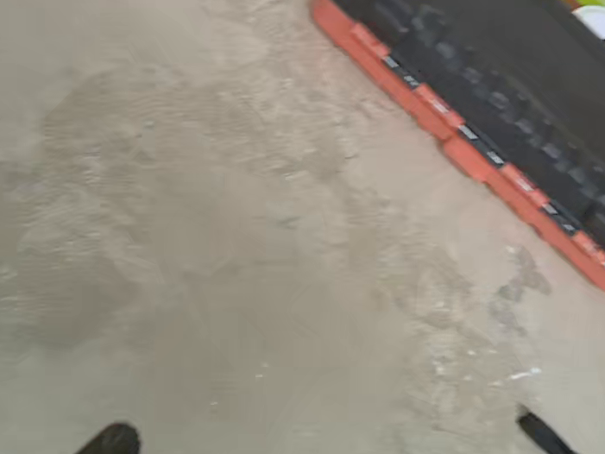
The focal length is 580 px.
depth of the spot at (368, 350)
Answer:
28.3 centimeters.
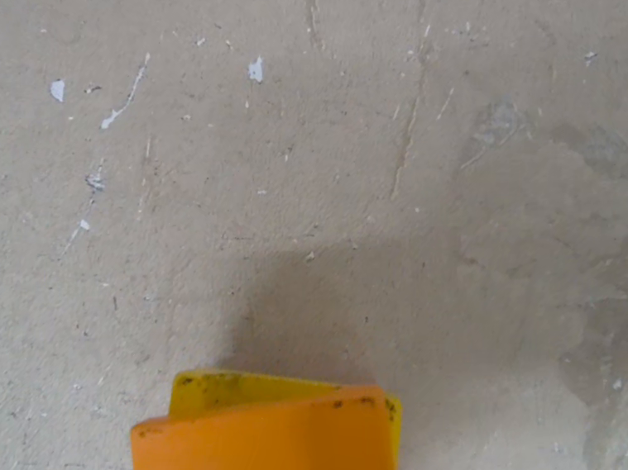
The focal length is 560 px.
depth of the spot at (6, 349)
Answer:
18.5 centimeters.
